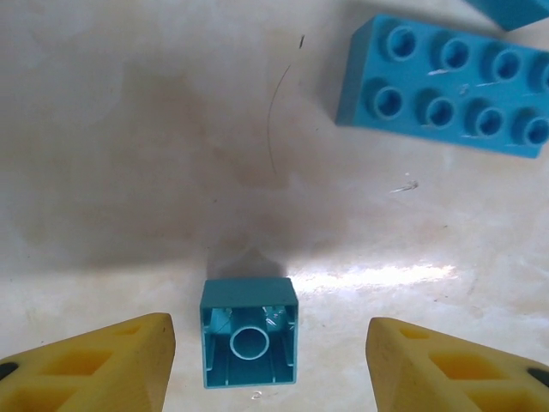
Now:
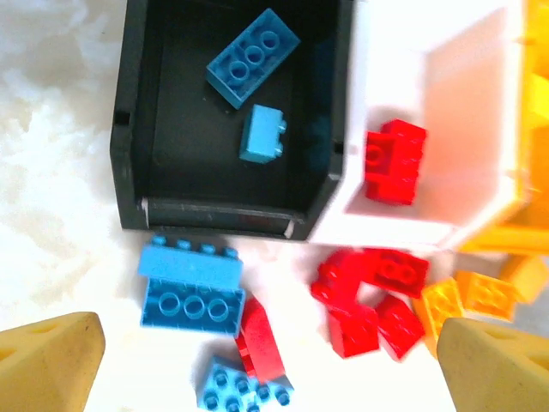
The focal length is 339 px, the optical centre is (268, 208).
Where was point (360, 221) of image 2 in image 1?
out of view
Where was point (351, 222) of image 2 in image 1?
out of view
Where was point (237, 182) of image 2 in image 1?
out of view
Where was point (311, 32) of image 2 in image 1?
out of view
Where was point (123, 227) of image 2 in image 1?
out of view
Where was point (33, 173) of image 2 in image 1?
out of view
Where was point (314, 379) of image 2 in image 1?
out of view
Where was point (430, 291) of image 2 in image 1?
out of view
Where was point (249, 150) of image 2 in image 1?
out of view
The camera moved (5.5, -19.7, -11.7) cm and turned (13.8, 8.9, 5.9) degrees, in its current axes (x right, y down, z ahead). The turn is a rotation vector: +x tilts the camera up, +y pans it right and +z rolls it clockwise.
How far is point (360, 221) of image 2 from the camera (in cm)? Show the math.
In image 1: out of view, so can't triangulate
Estimated depth ≈ 22.7 cm
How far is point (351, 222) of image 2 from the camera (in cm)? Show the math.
In image 1: out of view, so can't triangulate
Estimated depth ≈ 22.6 cm
